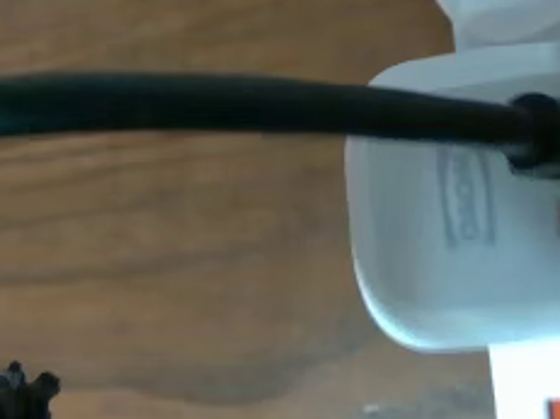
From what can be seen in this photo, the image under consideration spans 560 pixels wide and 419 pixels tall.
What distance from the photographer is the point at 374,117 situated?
6.9 cm

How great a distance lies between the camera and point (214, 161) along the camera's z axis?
0.21 meters

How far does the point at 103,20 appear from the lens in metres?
0.23

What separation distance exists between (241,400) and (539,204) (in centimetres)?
11.9

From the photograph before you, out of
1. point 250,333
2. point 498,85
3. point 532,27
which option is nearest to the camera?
point 498,85

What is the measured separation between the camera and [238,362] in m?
0.21

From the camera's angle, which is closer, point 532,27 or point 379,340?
point 532,27

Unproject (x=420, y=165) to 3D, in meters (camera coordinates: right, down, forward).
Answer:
(0.023, -0.007, 0.125)

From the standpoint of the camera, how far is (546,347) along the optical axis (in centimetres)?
14.8

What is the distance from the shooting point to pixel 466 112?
73mm

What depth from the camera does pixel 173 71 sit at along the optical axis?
0.722 ft

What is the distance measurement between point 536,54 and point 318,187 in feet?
0.29

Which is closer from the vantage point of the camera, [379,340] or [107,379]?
[379,340]

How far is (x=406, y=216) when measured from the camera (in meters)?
0.13

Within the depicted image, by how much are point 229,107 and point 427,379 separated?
13.7 cm

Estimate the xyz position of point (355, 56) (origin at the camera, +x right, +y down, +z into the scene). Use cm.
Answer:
(1.9, -3.8, 19.4)

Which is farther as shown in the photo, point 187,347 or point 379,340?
point 187,347

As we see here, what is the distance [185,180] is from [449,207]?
0.361 ft

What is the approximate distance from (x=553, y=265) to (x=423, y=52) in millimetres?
84

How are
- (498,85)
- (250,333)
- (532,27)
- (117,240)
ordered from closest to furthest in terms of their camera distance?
1. (498,85)
2. (532,27)
3. (250,333)
4. (117,240)

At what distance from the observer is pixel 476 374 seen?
181 mm

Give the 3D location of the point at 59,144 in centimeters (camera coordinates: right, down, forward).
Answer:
(-6.2, -2.0, 24.0)

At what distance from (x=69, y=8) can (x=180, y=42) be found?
0.136 ft
